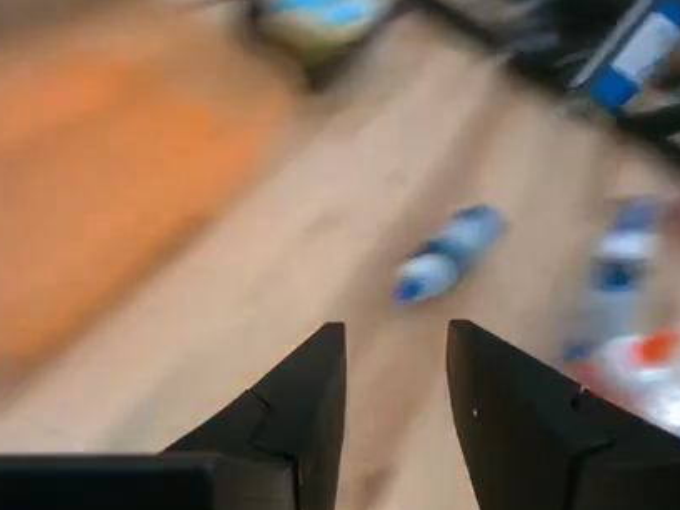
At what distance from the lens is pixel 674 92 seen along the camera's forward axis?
74.3cm

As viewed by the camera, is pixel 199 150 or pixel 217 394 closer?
pixel 217 394

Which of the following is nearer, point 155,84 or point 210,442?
point 210,442

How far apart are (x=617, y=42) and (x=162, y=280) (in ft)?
1.040

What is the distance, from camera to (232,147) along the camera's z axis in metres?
0.418

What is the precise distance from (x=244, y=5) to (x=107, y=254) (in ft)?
0.920

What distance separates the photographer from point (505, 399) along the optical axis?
0.075m

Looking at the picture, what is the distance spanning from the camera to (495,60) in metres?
0.678

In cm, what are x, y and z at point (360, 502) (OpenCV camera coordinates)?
(1.1, 12.9, 28.1)

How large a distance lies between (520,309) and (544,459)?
36.4 cm

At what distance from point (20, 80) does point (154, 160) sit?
0.112 meters

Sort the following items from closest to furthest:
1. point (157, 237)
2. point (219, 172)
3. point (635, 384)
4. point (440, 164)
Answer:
point (635, 384), point (157, 237), point (219, 172), point (440, 164)

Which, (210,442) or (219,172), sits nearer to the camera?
(210,442)

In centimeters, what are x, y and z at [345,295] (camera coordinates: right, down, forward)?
(0.4, 2.7, 36.4)

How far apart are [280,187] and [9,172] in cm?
17.6

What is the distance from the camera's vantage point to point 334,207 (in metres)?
0.414

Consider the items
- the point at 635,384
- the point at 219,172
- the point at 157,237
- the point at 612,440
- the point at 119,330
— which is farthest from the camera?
the point at 219,172

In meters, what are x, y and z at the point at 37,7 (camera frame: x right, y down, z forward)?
(-0.211, -0.173, 0.378)

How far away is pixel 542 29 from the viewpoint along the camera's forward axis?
0.688 metres

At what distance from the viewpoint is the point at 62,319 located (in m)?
0.291

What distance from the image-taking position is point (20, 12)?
36.9cm

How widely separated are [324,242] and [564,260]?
8.71 inches

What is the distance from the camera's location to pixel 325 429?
7.3 centimetres
